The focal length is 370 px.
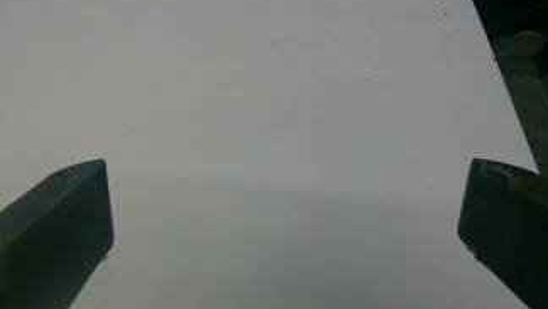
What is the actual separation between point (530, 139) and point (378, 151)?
3.457 ft

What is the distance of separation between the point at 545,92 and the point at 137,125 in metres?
1.278

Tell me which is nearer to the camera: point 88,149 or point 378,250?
point 378,250

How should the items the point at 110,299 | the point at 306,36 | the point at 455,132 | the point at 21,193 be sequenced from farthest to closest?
1. the point at 306,36
2. the point at 455,132
3. the point at 21,193
4. the point at 110,299

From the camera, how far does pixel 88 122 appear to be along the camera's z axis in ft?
0.682

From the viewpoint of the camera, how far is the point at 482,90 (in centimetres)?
22.0

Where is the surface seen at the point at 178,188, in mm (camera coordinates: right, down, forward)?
(-48, 17, 182)

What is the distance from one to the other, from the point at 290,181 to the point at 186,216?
0.053 meters

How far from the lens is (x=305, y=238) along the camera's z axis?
0.167 metres

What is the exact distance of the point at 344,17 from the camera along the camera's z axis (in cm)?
26.2

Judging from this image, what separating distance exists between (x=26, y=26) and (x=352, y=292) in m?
0.290

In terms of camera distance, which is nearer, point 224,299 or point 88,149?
point 224,299

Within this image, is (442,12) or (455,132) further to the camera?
(442,12)

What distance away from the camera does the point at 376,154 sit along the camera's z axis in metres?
0.194

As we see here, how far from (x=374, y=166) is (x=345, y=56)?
8.4 centimetres

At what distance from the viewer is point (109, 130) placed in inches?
8.02

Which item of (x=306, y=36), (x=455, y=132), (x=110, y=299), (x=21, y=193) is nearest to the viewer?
(x=110, y=299)

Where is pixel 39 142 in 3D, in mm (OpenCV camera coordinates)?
(-133, -7, 199)

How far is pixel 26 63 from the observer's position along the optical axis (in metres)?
0.239

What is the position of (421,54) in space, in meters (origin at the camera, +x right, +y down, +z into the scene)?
(0.093, -0.063, 0.239)

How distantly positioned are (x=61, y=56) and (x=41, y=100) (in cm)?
4.2

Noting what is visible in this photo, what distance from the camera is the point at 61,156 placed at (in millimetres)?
193

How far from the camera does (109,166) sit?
7.49 inches
